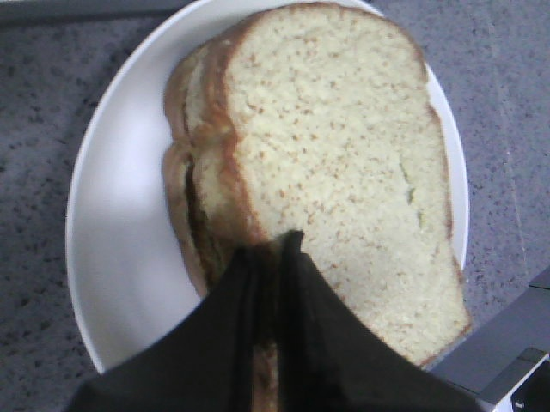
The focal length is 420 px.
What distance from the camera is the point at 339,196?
14.1cm

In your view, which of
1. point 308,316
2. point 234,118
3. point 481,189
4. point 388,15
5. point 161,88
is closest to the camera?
point 308,316

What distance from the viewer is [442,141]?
171mm

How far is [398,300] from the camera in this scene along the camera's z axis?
15.5cm

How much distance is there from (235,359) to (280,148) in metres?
0.072

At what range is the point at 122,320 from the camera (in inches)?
5.44

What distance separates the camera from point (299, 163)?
0.434 ft

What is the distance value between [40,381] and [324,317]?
0.102 metres

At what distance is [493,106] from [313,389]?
24.7cm

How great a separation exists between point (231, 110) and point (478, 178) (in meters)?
0.191

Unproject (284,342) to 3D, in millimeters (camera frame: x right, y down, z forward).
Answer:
(2, 38, 103)

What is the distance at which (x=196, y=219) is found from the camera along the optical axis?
13.3 cm

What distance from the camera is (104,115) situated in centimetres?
12.4

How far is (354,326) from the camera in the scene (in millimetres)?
83

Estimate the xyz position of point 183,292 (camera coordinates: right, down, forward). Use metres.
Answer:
(-0.033, 0.038, 0.152)

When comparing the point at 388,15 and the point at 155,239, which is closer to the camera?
the point at 155,239

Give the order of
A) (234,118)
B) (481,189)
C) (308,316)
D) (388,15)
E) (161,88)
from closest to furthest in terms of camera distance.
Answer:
(308,316) → (234,118) → (161,88) → (388,15) → (481,189)

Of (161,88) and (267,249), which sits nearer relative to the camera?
(267,249)

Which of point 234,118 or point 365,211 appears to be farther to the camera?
point 365,211

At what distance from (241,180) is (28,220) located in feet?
0.222

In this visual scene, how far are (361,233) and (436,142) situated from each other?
5.4 centimetres

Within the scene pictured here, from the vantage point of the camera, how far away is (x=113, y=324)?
0.135 m

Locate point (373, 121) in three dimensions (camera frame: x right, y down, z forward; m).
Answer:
(0.035, -0.024, 0.152)
